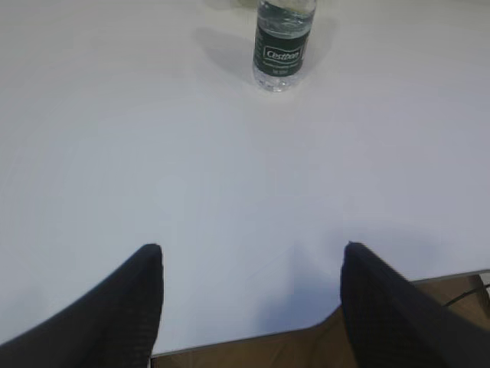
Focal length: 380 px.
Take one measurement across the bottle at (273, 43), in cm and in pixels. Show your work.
Real span ≈ 5.5 cm
Edge pixels: (255, 42), (305, 46)
Span in pixels = √((305 - 255)² + (46 - 42)²) = 50 px
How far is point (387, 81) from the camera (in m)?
0.47
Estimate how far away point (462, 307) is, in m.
0.34
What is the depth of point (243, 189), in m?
0.38
